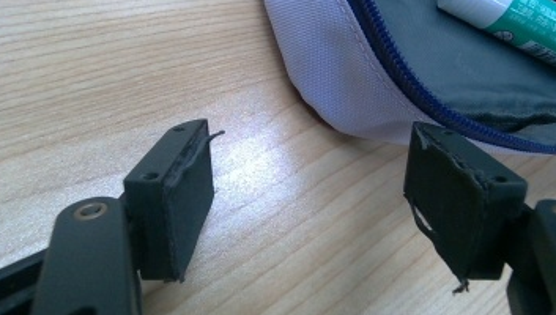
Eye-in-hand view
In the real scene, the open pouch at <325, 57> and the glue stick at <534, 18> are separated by 12.5 cm, point to point.
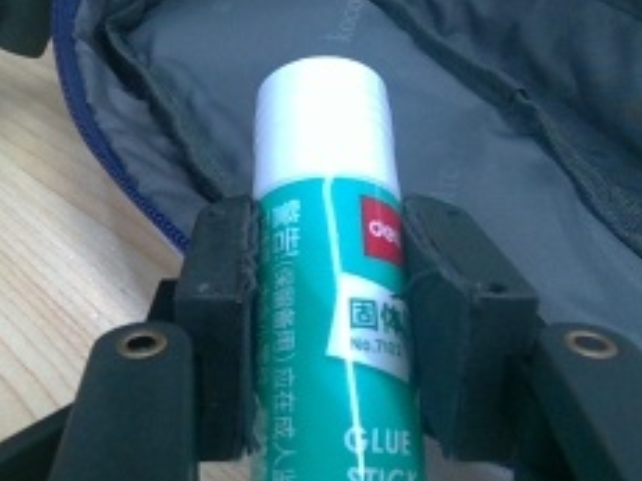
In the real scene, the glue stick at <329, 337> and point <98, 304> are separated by 9.7 cm, point to point.
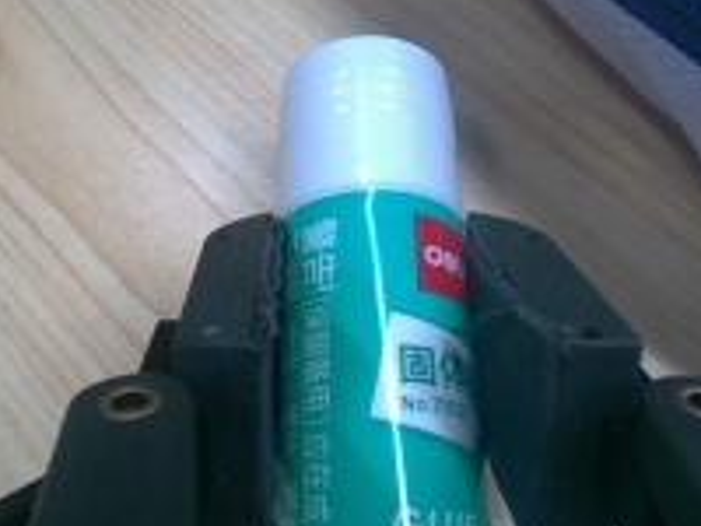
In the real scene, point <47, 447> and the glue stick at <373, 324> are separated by 5.3 cm, point to point.
